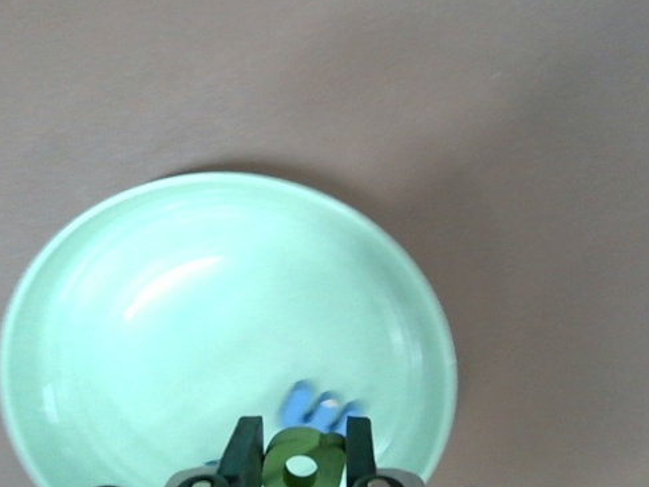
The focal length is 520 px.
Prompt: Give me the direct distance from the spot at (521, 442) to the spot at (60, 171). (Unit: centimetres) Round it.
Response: 26 centimeters

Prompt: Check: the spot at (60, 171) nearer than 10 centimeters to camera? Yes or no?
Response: No

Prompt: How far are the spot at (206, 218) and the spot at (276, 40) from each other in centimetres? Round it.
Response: 8 centimeters

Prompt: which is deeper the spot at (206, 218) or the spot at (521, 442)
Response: The spot at (521, 442)

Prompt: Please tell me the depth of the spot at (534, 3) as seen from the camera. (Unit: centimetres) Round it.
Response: 22 centimeters

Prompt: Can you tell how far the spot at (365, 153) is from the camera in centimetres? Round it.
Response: 23 centimeters

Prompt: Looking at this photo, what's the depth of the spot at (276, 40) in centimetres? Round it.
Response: 22 centimeters

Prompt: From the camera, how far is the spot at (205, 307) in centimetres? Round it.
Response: 24 centimeters

